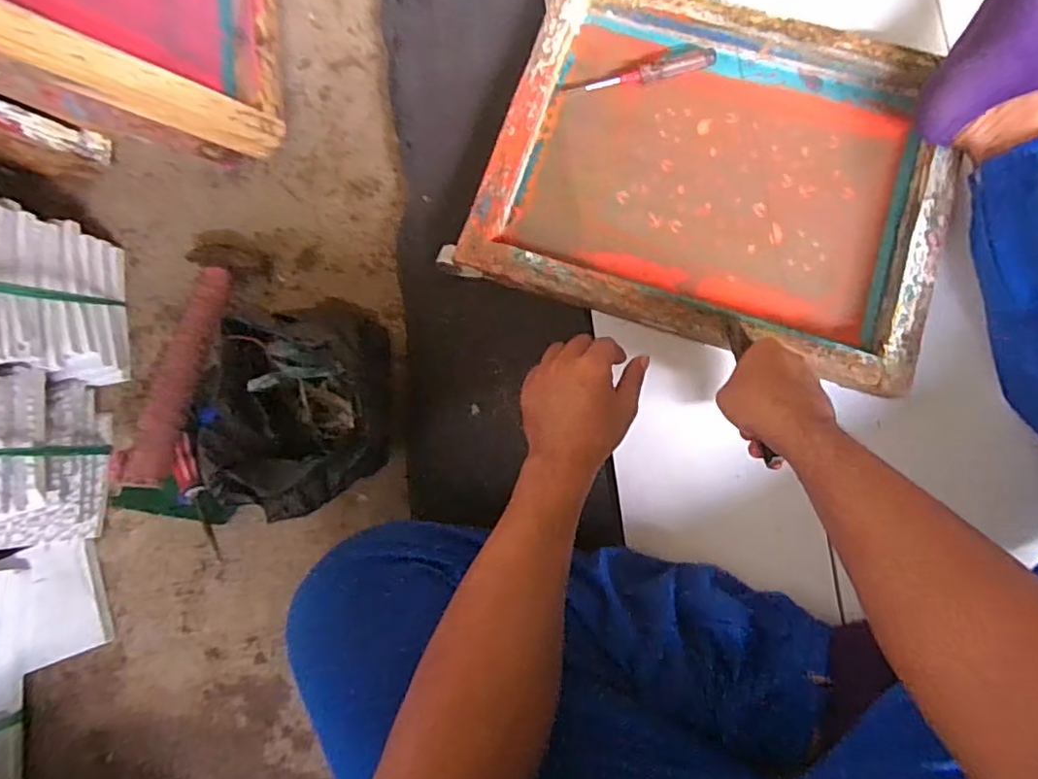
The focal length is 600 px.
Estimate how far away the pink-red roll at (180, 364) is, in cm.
62.7
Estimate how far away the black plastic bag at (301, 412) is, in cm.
59.9
